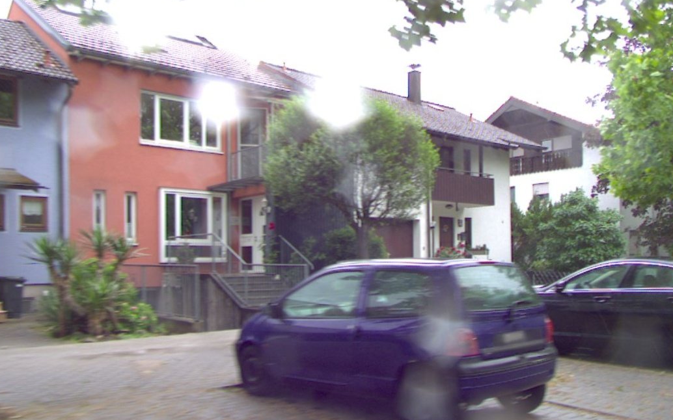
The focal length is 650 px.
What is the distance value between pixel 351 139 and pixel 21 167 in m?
8.26

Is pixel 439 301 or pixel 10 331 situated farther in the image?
pixel 10 331

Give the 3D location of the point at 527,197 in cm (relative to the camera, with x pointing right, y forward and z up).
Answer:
(1121, 3876, 70)

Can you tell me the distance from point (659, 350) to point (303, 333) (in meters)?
5.31

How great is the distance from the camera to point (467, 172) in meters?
24.0

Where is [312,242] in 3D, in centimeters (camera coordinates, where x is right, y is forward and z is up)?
(-72, 1877, -92)

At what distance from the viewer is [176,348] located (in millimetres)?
9399

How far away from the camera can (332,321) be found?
6034 millimetres

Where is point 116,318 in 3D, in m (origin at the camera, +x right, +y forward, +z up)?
(-4.14, 11.87, -1.96)

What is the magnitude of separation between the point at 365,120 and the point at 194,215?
321 inches

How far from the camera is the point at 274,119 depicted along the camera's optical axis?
56.5 feet

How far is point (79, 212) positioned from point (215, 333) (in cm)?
762

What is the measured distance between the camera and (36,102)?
1633 cm

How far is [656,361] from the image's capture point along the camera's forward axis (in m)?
9.04

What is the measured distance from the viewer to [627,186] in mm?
13677

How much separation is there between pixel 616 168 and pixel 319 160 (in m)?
6.71

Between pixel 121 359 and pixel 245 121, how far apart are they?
1316 cm

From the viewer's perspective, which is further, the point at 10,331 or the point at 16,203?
the point at 16,203

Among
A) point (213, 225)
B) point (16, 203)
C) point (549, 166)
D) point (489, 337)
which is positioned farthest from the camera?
point (549, 166)

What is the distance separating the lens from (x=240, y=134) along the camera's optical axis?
20519 millimetres

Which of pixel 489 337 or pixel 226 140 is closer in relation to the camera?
pixel 489 337

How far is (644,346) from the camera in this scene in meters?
8.88

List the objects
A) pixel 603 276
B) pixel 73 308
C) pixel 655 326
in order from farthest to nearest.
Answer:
pixel 73 308 > pixel 603 276 > pixel 655 326
